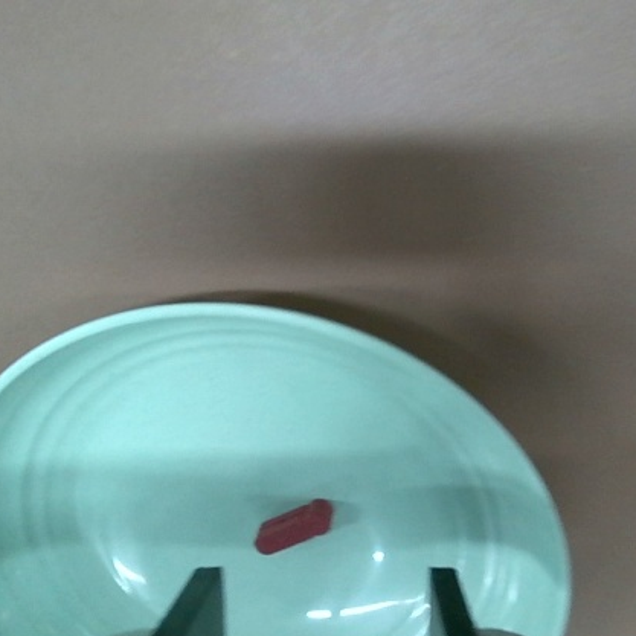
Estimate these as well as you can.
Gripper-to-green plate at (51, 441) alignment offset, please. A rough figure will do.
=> 87 mm to the left / 39 mm up
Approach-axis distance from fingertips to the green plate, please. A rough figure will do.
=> 23 mm
